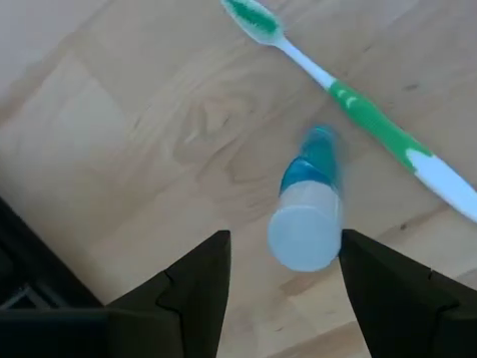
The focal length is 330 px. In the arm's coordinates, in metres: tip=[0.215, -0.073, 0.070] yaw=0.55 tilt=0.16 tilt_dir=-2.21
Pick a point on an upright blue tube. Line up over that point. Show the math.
Upright blue tube: pixel (310, 215)
Going straight down, the gripper lands at: (283, 240)
Offset right in the picture ≈ 0.008 m
Offset up in the picture ≈ 0.015 m
Picture right, in the arm's axes = (cos(yaw), sin(yaw)) = (cos(0.55), sin(0.55)) = (0.853, 0.523)
Picture up, in the arm's axes = (-sin(yaw), cos(yaw)) = (-0.523, 0.853)
Move = offset right × picture right + offset up × picture up = 0.008 × (0.853, 0.523) + 0.015 × (-0.523, 0.853) = (-0.001, 0.017) m
New position = tip + move = (0.215, -0.073) + (-0.001, 0.017) = (0.214, -0.056) m
Length of the move = √((-0.001)² + 0.017²) = 0.017 m
Already lined up (within 0.02 m)? 0.017 < 0.02, so yes
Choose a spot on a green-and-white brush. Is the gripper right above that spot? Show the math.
Green-and-white brush: pixel (361, 115)
Going straight down, the gripper lands at: (283, 240)
Offset right in the picture ≈ 0.033 m
Offset up in the picture ≈ 0.028 m
Picture right, in the arm's axes = (cos(yaw), sin(yaw)) = (cos(0.55), sin(0.55)) = (0.853, 0.523)
Picture up, in the arm's axes = (-sin(yaw), cos(yaw)) = (-0.523, 0.853)
Move = offset right × picture right + offset up × picture up = 0.033 × (0.853, 0.523) + 0.028 × (-0.523, 0.853) = (0.014, 0.041) m
New position = tip + move = (0.215, -0.073) + (0.014, 0.041) = (0.229, -0.032) m
Length of the move = √(0.014² + 0.041²) = 0.043 m
Lined up (within 0.02 m)? 0.043 ≥ 0.02, so no
